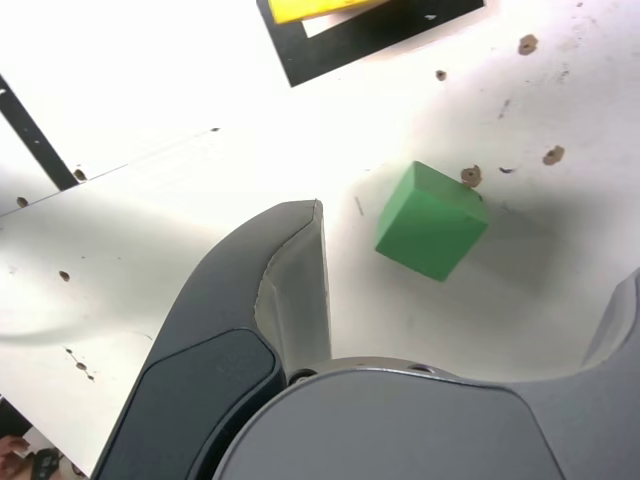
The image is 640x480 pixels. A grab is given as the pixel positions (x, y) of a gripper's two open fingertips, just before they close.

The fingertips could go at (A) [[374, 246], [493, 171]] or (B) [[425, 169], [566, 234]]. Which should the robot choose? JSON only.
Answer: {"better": "A", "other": "finger_hits_object"}

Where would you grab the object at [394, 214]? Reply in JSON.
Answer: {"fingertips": [[372, 177], [471, 253]]}

